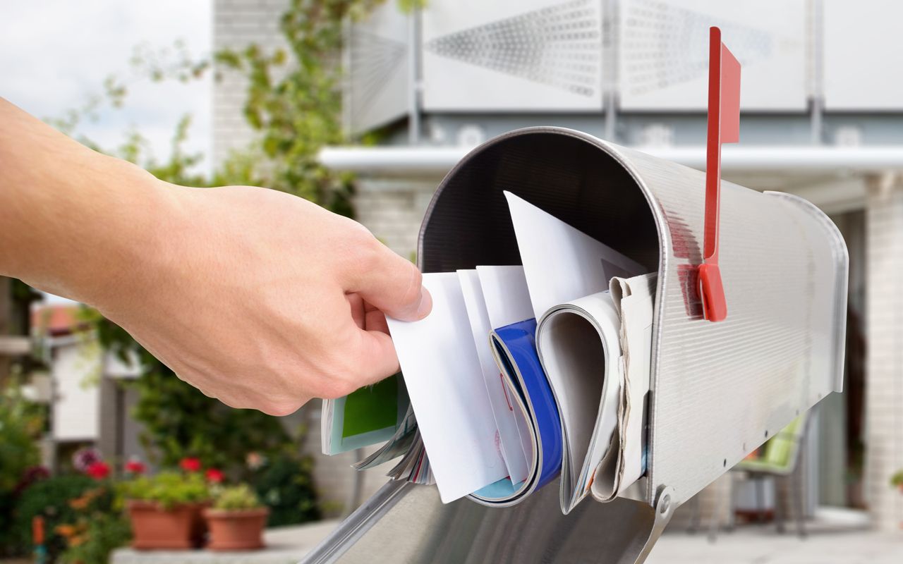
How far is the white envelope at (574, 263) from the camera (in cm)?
79.5
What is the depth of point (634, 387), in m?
0.652
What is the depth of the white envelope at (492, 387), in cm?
77.8
